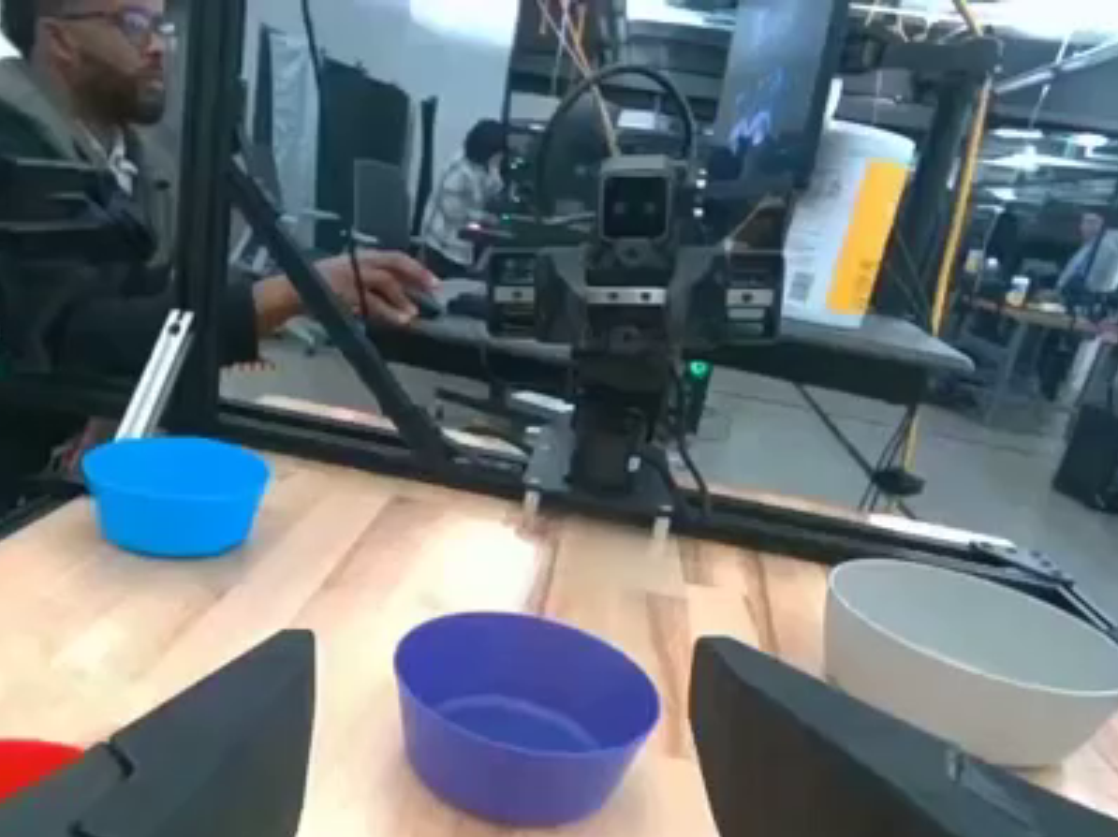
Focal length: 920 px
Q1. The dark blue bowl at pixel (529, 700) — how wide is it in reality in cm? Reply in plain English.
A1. 11.3 centimeters

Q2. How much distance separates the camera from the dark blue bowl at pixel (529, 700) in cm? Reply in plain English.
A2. Looks like 45.8 centimeters.

